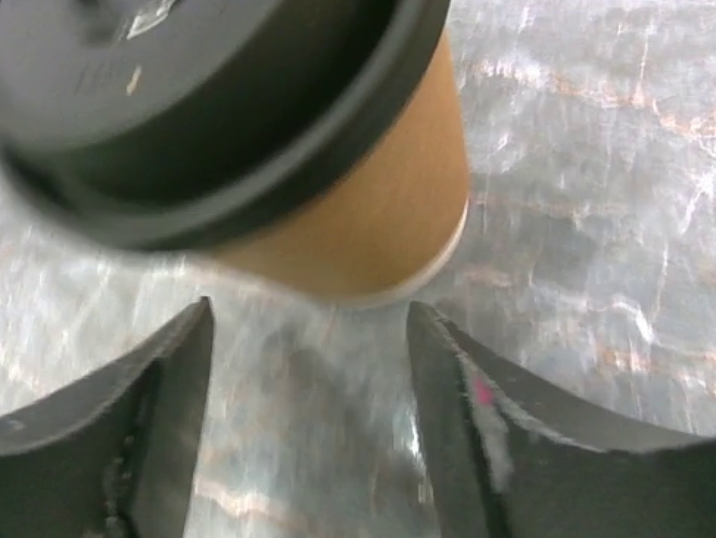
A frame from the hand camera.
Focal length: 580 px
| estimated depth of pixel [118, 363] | 4.0 inches |
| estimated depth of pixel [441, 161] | 4.5 inches |
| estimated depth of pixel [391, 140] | 3.5 inches |
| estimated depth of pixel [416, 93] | 3.4 inches |
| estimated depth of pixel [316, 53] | 2.8 inches |
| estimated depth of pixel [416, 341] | 5.8 inches |
